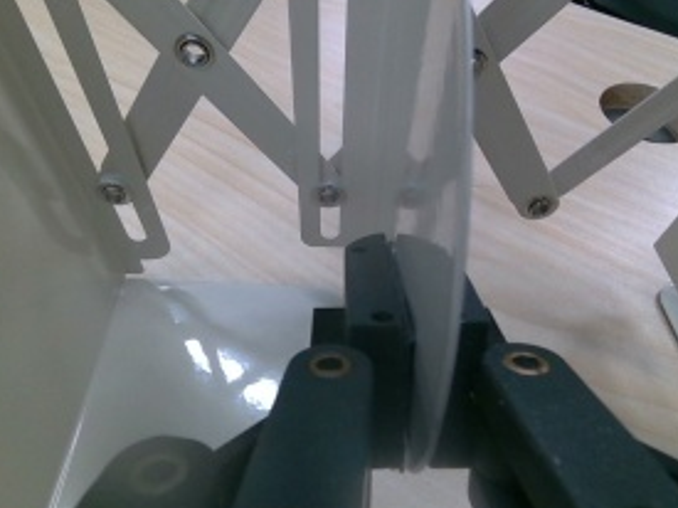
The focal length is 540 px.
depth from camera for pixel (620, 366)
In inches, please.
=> 7.6 inches
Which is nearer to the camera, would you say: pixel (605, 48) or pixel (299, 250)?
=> pixel (299, 250)
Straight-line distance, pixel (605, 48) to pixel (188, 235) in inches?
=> 10.4 inches
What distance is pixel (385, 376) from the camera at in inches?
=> 3.2 inches
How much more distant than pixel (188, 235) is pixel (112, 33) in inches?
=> 3.5 inches
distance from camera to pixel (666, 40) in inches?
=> 12.5 inches
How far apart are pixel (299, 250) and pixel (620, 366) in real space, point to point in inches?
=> 5.1 inches
